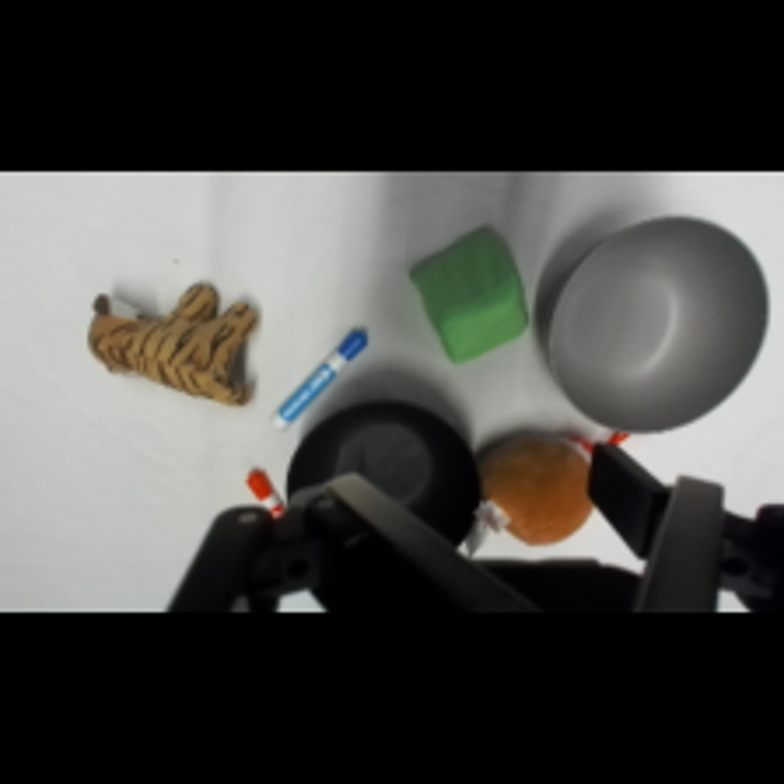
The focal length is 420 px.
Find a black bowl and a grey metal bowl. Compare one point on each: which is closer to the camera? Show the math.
Black bowl: pixel (414, 460), depth ≈ 43.7 cm
Grey metal bowl: pixel (666, 316), depth ≈ 39.4 cm
Compare the depths: 39.4 < 43.7
Closer: grey metal bowl
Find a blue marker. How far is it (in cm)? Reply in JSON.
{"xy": [355, 344], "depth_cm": 38.9}
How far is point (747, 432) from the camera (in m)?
0.435
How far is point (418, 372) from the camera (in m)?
0.412
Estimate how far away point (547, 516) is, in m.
0.358
